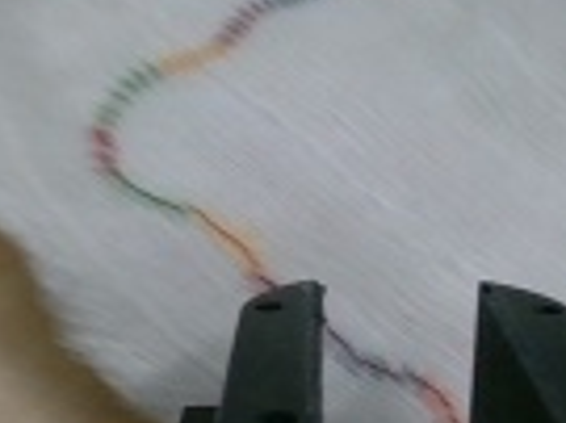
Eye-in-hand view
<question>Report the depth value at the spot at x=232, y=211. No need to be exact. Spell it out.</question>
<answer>fourteen centimetres</answer>
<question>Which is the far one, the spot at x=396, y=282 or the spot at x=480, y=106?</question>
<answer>the spot at x=480, y=106</answer>
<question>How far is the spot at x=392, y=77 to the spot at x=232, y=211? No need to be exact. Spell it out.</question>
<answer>four centimetres</answer>
